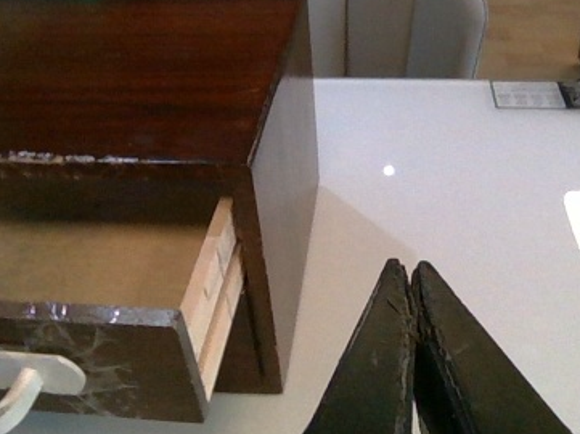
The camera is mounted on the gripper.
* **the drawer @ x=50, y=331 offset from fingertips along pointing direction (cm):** 12.9
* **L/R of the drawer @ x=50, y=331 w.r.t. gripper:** left
